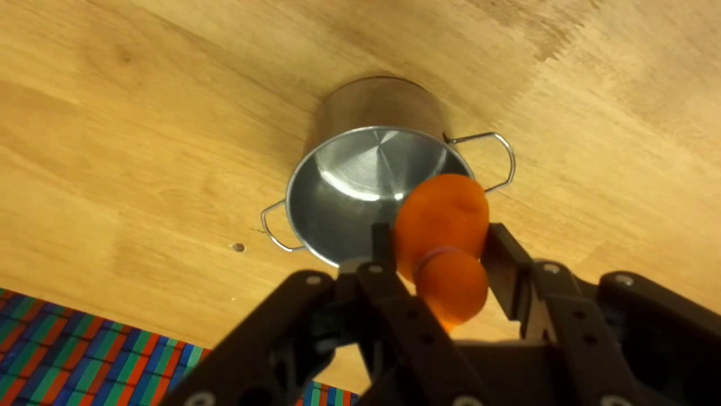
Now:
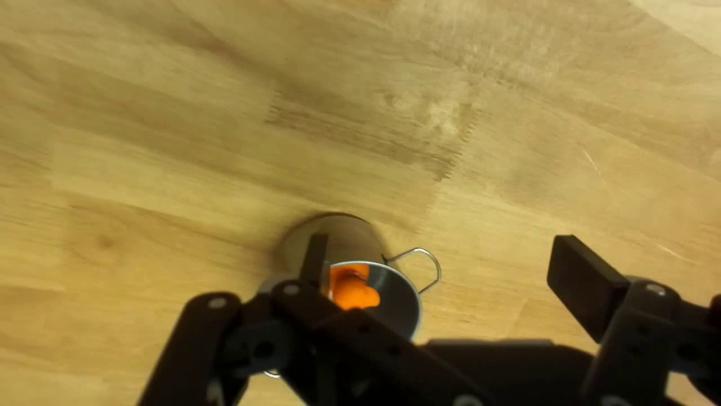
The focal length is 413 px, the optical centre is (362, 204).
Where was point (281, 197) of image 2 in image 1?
[333, 40]
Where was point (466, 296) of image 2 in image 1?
[529, 220]
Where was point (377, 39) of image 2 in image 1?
out of view
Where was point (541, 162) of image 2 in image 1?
[693, 61]
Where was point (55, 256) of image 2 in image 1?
[69, 60]
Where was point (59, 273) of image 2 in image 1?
[74, 83]
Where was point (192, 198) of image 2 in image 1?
[225, 18]
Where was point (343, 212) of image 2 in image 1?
[406, 78]
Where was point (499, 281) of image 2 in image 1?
[575, 212]
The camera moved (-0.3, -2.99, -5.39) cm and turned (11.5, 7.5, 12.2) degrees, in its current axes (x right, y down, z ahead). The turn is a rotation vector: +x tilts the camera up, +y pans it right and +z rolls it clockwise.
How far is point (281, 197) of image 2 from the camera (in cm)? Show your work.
Same point in image 1: (333, 40)
Lens distortion: small
Corrected for the turn = (333, 40) rotated by (-11.5, -7.5, -12.2) degrees = (257, 142)
Parallax in y = 142 - 197 = -55 px
Pixels from centre = 142 - 204 = -62 px
Depth = (focal length * move down - pixels from centre * move ahead) / parallax = (413 * (-2.99) - (-62) * (-5.39)) / (-55) = (-1234.87 - 334.18) / (-55) = -1569.05 / (-55) = 28.5 cm
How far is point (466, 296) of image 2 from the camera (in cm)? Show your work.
Same point in image 1: (529, 220)
Lens distortion: small
Corrected for the turn = (529, 220) rotated by (-11.5, -7.5, -12.2) degrees = (480, 272)
Parallax in y = 272 - 296 = -24 px
Pixels from centre = 272 - 204 = 68 px
Depth = (focal length * move down - pixels from centre * move ahead) / parallax = (413 * (-2.99) - 68 * (-5.39)) / (-24) = (-1234.87 - (-366.52)) / (-24) = -868.35 / (-24) = 36.2 cm
